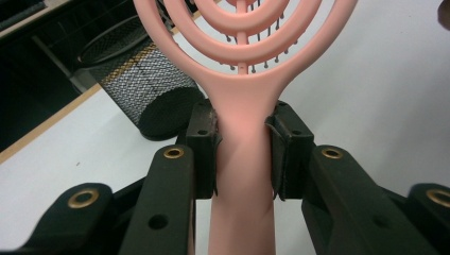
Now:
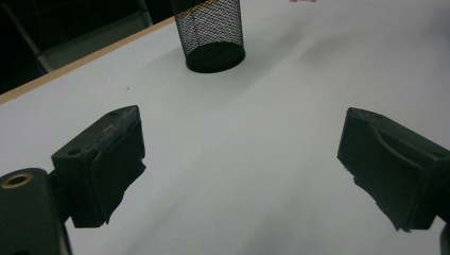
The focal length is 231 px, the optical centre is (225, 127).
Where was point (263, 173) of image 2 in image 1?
out of view
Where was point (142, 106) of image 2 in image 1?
hidden
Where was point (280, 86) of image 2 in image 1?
hidden
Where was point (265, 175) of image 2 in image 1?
out of view
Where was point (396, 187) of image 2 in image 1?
on the gripper
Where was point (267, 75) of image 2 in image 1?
hidden
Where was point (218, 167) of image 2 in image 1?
out of view
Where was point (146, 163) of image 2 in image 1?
out of view
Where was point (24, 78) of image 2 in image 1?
[62, 99]
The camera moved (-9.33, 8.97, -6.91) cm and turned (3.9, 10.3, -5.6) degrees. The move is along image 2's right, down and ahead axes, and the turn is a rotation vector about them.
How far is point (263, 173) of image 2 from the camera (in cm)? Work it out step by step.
Match in image 1: out of view, so can't triangulate
Estimated depth ≈ 17.2 cm
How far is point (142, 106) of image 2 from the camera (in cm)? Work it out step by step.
Match in image 1: hidden, so can't triangulate
Estimated depth ≈ 26.1 cm
